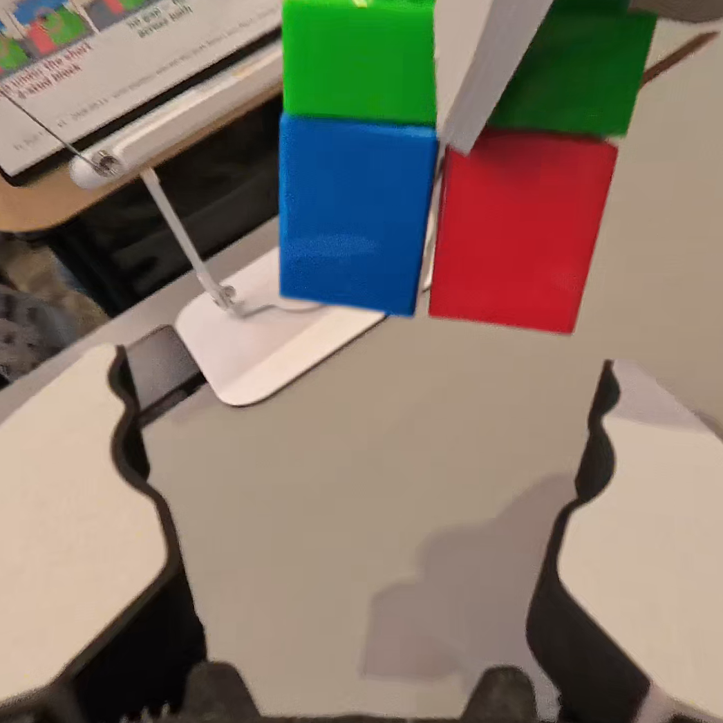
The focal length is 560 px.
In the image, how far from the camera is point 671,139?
0.406 metres

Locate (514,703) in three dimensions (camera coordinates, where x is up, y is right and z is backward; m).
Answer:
(-0.035, 0.016, -0.056)

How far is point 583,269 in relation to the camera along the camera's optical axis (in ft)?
0.369

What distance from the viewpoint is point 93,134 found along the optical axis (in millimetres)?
280

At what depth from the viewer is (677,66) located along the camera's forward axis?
0.486 m

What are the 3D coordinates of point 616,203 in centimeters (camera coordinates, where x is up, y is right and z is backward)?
(10.5, 17.1, -37.6)

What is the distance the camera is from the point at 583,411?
0.872 feet

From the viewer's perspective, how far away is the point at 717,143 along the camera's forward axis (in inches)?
15.15

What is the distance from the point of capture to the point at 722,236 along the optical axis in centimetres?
31.8

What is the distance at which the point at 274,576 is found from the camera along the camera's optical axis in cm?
25.9

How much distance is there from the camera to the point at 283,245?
0.121 meters

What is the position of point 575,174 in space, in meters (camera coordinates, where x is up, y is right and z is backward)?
(0.034, 0.040, -0.104)
